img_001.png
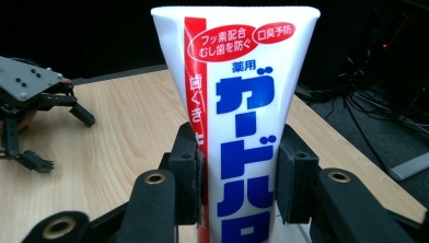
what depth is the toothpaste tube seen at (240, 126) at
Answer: 8.0 centimetres.
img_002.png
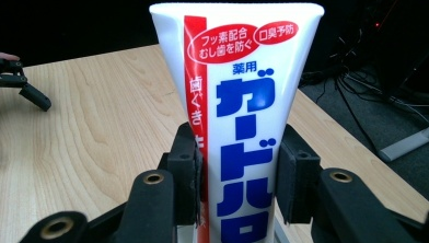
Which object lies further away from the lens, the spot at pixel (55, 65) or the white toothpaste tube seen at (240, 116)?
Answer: The spot at pixel (55, 65).
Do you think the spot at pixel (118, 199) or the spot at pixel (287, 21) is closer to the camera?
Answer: The spot at pixel (287, 21).
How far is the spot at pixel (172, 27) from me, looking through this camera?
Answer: 7.2 centimetres.
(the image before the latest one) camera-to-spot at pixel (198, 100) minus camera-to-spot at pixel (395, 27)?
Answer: -154.0 centimetres.
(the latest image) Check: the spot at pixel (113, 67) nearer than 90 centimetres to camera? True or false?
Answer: True.
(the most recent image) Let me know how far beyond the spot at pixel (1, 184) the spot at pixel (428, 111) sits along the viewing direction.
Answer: 130.5 centimetres.
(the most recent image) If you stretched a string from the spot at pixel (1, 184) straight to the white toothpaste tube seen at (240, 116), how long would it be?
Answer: 32.1 centimetres.
